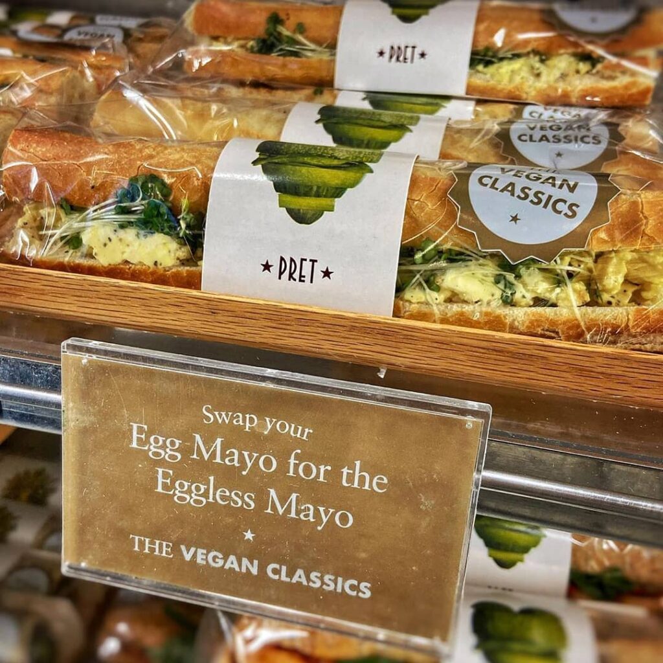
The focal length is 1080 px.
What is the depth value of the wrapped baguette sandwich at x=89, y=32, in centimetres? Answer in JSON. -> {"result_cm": 55.8}
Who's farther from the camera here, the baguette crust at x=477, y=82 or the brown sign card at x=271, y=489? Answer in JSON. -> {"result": "baguette crust"}
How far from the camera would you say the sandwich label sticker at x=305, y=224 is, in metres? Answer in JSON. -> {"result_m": 0.411}
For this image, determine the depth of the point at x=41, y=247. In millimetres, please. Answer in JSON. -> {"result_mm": 445}
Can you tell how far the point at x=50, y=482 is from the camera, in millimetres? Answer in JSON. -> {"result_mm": 445}
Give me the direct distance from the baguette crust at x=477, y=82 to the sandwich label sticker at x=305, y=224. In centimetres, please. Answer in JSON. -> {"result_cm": 16.1}
